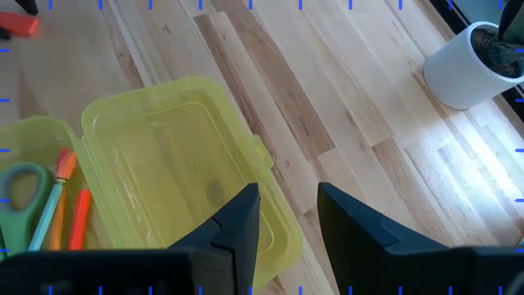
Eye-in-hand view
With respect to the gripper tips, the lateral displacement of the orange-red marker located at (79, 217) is 17.6 centimetres left.
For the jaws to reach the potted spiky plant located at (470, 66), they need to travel 24.9 centimetres right, 3.5 centimetres up and 25.9 centimetres forward.
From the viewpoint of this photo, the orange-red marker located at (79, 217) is 23.1 centimetres away.
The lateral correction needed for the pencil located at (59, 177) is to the left.
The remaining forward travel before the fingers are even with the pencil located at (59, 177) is 11.5 centimetres.
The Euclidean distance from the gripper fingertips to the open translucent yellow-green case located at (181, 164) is 19.7 centimetres.
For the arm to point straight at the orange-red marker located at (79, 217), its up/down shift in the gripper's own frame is 8.2 centimetres down.
